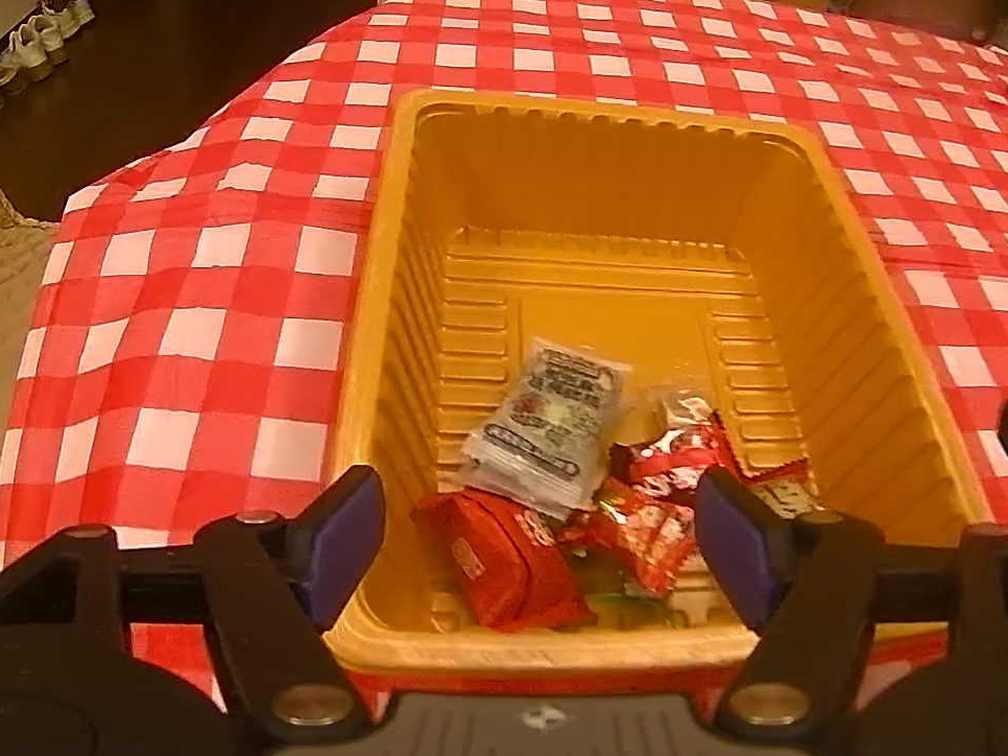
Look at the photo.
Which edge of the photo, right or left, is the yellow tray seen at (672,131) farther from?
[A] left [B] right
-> A
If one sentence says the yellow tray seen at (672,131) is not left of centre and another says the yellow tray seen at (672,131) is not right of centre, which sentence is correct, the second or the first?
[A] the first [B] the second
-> A
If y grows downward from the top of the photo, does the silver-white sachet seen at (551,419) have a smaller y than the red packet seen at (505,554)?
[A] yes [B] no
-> A
